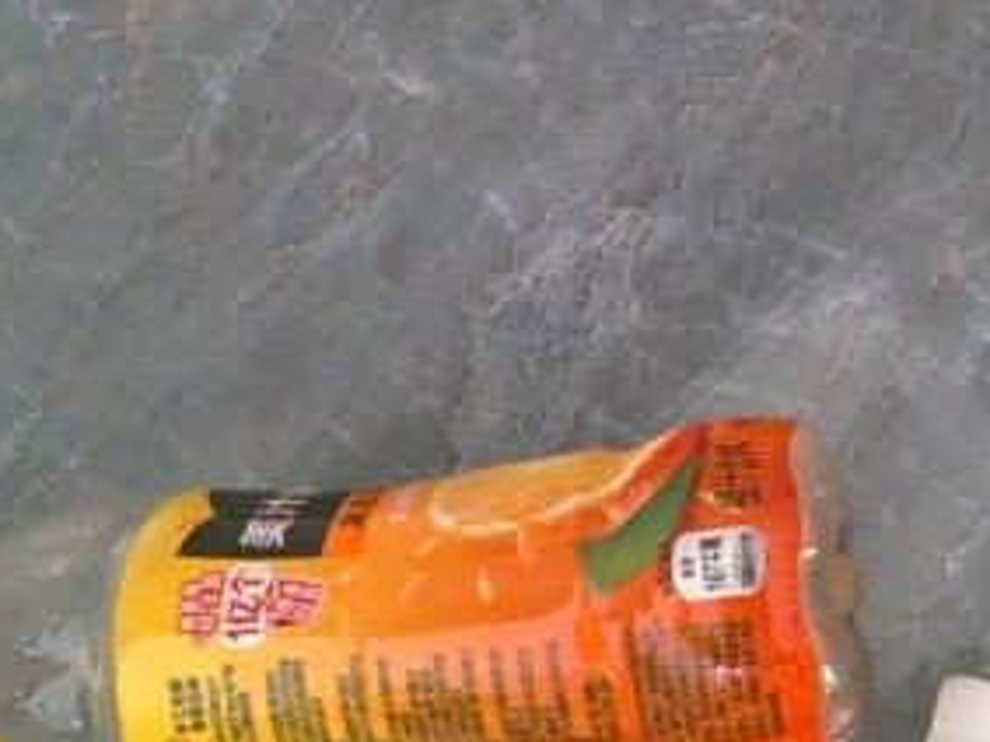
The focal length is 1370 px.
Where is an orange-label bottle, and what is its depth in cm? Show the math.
Position in the image: (589, 614)
Edge pixels: (116, 650), (810, 596)
Size in the image = sqrt((810 - 116)^2 + (650 - 596)^2) = 696 px
Physical size: about 12.1 cm
Depth = focal length * physical size / size in the image = 1370 * 12.1 / 696 = 23.8 cm
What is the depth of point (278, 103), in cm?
33.5
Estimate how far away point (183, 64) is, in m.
0.34
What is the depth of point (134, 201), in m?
0.33
